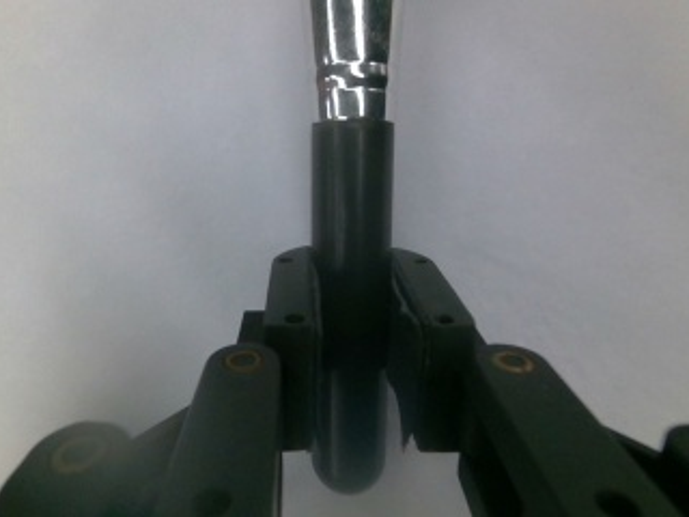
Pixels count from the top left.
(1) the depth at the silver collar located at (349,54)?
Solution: approx. 70 mm
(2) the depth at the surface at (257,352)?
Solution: approx. 69 mm
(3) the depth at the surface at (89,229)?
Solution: approx. 125 mm
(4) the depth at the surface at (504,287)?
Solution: approx. 123 mm
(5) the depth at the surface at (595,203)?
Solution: approx. 122 mm
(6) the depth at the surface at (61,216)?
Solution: approx. 125 mm
